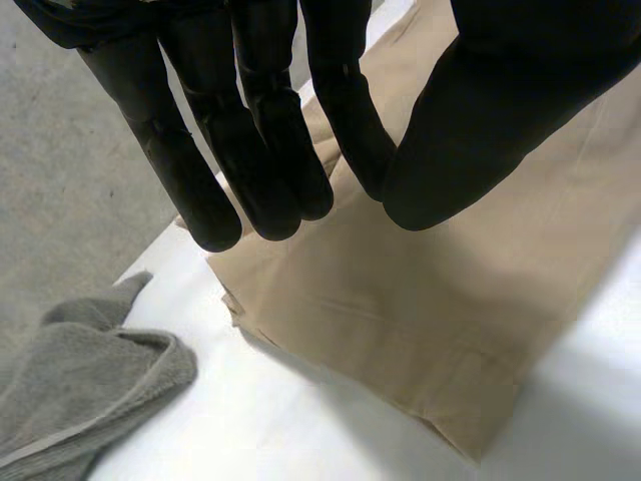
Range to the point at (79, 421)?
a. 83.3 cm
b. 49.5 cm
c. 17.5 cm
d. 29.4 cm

d.

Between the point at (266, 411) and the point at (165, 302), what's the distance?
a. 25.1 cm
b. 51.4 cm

a.

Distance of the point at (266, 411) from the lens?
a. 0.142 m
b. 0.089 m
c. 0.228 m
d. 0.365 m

c.

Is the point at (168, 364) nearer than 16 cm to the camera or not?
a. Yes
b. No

b.

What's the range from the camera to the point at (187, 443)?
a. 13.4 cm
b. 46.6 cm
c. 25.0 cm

c.

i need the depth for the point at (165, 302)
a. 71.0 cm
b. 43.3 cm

b.

